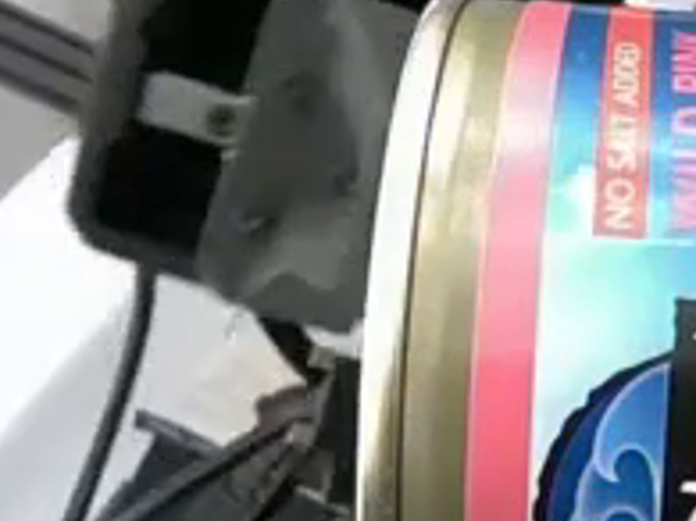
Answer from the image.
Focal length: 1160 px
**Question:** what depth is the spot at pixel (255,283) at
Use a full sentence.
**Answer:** From the lens, the spot at pixel (255,283) is about 8.2 inches away.

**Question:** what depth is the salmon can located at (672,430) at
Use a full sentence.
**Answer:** The salmon can located at (672,430) lies at roughly 2.9 inches from the camera.

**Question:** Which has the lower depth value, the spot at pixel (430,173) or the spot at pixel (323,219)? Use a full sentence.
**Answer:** Of the spot at pixel (323,219) and the spot at pixel (430,173), the one nearer the lens is the spot at pixel (430,173).

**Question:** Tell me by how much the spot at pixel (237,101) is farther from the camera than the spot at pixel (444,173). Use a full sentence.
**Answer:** Relative to the camera, the spot at pixel (237,101) is deeper than the spot at pixel (444,173) by 5.1 inches.

